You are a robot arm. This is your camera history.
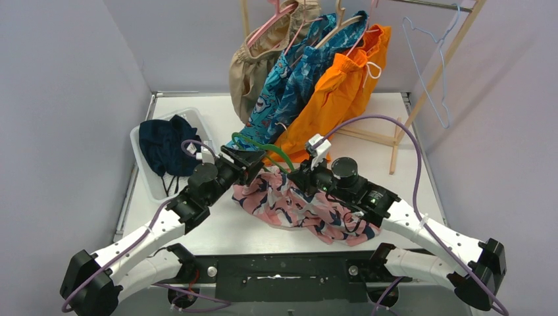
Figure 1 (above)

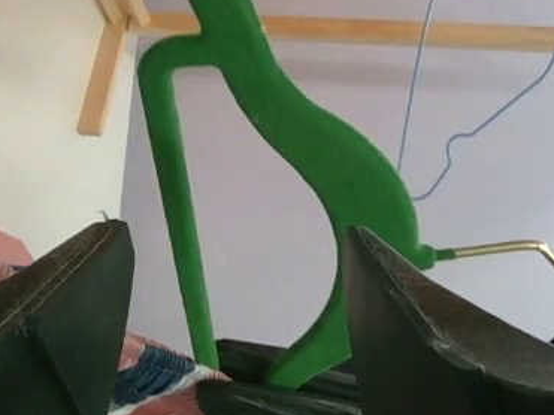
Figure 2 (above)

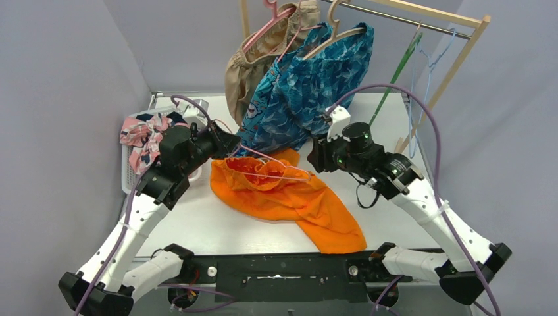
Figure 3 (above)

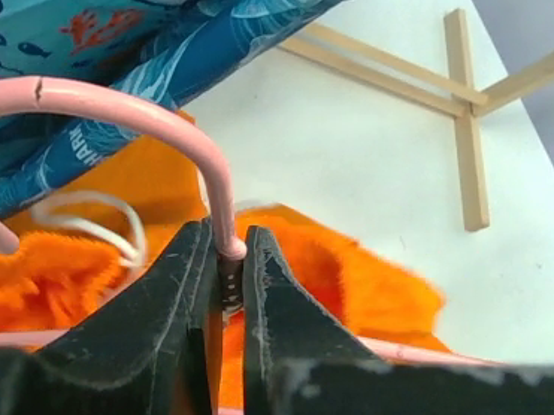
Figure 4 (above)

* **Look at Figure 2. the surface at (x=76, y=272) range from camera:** 4 in
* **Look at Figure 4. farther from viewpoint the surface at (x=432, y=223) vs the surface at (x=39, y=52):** The surface at (x=432, y=223)
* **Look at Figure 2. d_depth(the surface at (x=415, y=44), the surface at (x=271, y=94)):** 20 in
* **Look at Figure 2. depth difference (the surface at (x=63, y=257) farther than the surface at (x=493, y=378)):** 2 in
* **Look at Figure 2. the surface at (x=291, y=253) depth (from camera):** 32 in
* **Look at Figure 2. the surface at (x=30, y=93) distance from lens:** 21 in
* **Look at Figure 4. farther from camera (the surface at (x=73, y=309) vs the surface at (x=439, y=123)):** The surface at (x=439, y=123)
